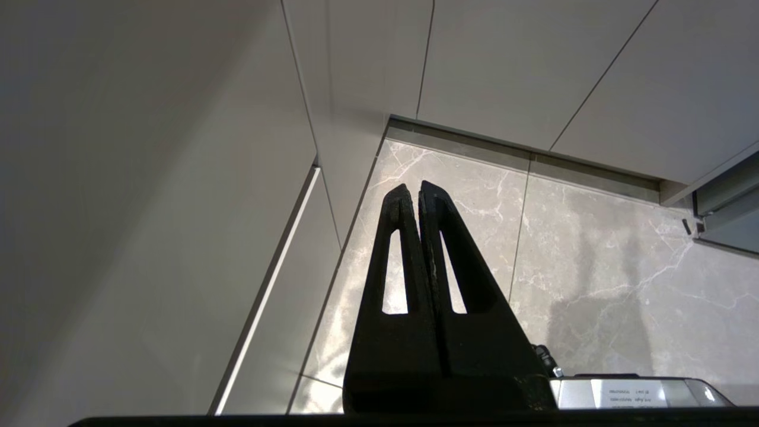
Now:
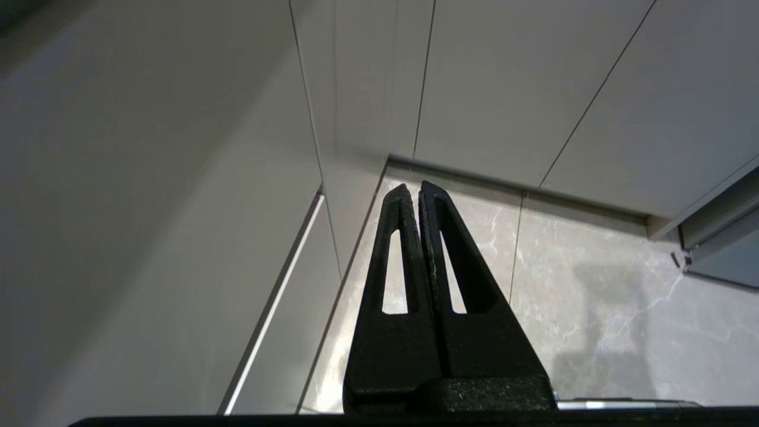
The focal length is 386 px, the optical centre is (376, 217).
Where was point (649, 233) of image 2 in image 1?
[661, 199]
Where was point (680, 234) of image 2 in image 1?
[694, 200]
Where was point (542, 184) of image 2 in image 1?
[552, 148]
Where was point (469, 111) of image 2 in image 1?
[478, 67]
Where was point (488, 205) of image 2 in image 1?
[494, 168]
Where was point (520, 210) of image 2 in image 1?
[528, 173]
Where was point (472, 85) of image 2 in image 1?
[483, 39]
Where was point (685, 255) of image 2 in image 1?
[698, 221]
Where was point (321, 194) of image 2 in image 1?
[317, 167]
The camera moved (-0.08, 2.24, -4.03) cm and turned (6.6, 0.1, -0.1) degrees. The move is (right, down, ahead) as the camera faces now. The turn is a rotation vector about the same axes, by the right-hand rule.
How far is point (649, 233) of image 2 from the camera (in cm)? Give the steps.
Same point in image 1: (661, 199)
Lens distortion: small
Corrected for the turn = (661, 199) rotated by (-6.6, -0.1, 0.1) degrees = (660, 244)
Shift in x = 660 − 649 = 11 px
Pixels from centre = 660 − 376 = 284 px
Depth = (focal length × move right − pixels from centre × move ahead) / shift = (386 × (-0.08) − 284 × (-4.03)) / 11 = (-30.88 − (-1144.52)) / 11 = 1113.64 / 11 = 101.2 cm
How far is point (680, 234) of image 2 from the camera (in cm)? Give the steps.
Same point in image 1: (694, 200)
Lens distortion: small
Corrected for the turn = (694, 200) rotated by (-6.6, -0.1, 0.1) degrees = (693, 245)
Shift in x = 693 − 680 = 13 px
Pixels from centre = 693 − 376 = 317 px
Depth = (focal length × move right − pixels from centre × move ahead) / shift = (386 × (-0.08) − 317 × (-4.03)) / 13 = (-30.88 − (-1277.51)) / 13 = 1246.63 / 13 = 95.9 cm
